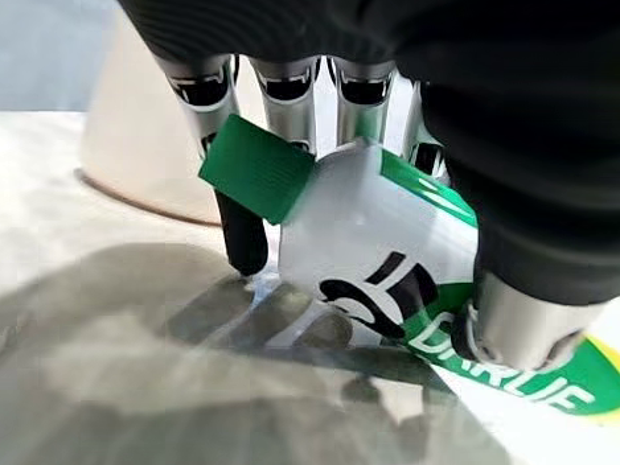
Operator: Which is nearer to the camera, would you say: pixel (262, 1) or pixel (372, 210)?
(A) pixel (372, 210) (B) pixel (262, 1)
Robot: (B)
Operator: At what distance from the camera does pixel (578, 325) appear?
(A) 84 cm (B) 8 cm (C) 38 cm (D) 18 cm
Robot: (B)
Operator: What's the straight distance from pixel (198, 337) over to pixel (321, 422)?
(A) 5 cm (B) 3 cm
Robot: (A)
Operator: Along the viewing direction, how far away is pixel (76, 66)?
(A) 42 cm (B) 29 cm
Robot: (A)
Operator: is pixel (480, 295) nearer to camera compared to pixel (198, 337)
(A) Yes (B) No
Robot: (A)
